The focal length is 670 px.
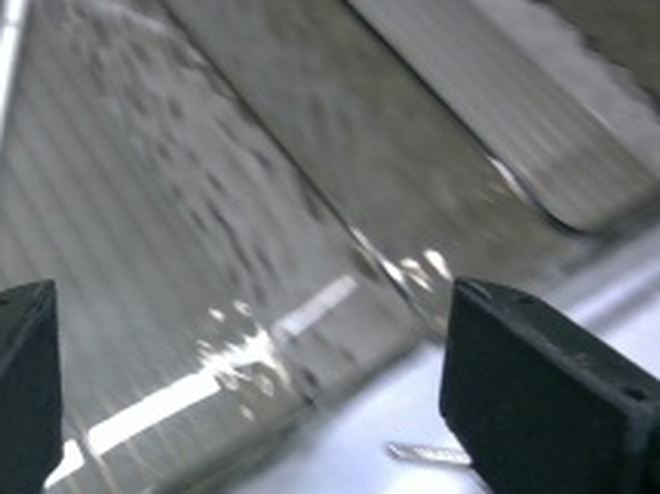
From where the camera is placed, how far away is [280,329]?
233 millimetres

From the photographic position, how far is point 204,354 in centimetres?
21.8

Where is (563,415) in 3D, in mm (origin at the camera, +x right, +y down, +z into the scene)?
(26, 19, 81)

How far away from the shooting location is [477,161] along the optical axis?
30.4cm

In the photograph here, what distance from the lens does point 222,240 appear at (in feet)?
0.802

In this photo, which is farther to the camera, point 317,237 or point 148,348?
point 317,237

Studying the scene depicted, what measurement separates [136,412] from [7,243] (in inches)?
2.99

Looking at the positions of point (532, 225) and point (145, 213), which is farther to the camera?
point (532, 225)

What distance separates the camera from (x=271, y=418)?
0.214 m

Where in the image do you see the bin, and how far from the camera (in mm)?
(167, 293), 226 mm

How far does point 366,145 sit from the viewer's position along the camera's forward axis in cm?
29.0

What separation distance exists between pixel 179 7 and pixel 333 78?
0.078 meters

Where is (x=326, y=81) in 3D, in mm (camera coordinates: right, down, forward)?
(-3, -73, 305)

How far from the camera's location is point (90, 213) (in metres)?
0.233

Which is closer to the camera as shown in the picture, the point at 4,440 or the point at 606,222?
the point at 4,440

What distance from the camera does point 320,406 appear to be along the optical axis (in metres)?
0.222

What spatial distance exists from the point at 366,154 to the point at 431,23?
10.1 centimetres

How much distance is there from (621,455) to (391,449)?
155mm
